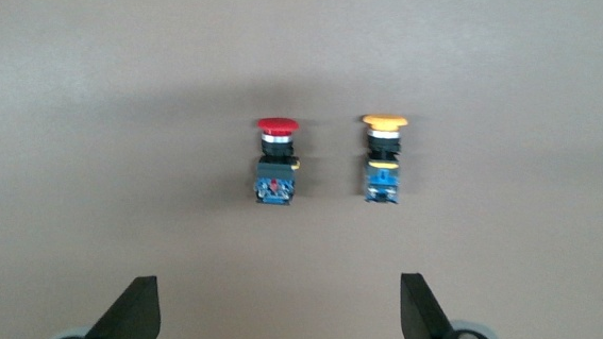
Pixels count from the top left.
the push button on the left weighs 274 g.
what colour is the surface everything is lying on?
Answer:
greyish beige
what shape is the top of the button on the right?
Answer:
it's a wide, round mushroom shape.
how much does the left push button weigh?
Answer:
it weighs 274 g.
What side-to-side motion aligns the claw with the red button at (275, 160)?
Answer:
For the red button at (275, 160): 15 millimeters to the left.
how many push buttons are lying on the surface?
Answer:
there are two push buttons.
